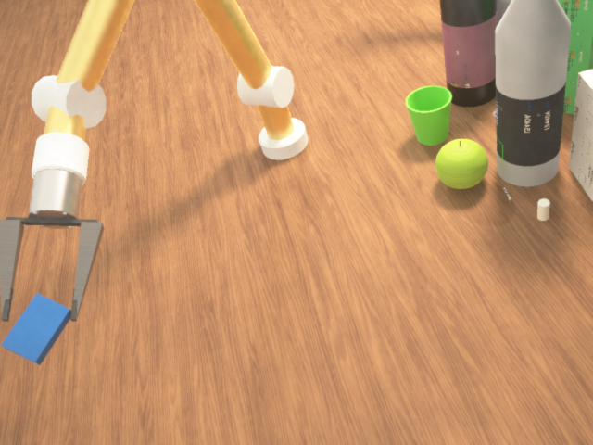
The image puts the cap seen at (543, 209) at a depth of 78.0 cm.
Straight-line distance, the cap seen at (543, 209) to the block seen at (37, 329): 66.3 cm.
The distance from the camera to the block seen at (37, 329) is 65.2 cm.
Pixel (586, 346) and the cup seen at (433, 120) are 42.1 cm apart.
